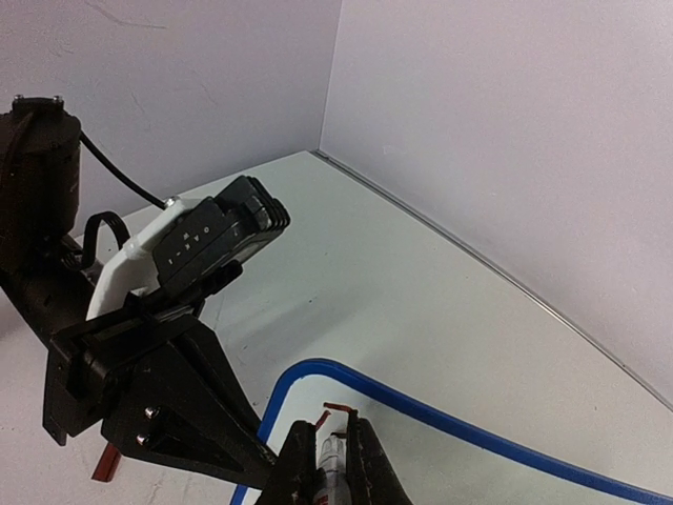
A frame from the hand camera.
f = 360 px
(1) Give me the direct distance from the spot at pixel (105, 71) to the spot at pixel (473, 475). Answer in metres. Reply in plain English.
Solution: The spot at pixel (473, 475) lies at a distance from the spot at pixel (105, 71) of about 0.512 m.
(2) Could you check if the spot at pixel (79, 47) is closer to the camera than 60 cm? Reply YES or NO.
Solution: YES.
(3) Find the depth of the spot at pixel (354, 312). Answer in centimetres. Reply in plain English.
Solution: The spot at pixel (354, 312) has a depth from the camera of 40.9 cm.
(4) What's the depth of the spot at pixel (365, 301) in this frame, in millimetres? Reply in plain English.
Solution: Looking through the camera, the spot at pixel (365, 301) is about 423 mm away.
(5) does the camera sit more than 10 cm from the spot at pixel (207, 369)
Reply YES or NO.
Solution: YES.
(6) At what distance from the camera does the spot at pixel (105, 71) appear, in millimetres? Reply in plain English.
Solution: In this image, the depth of the spot at pixel (105, 71) is roughly 351 mm.
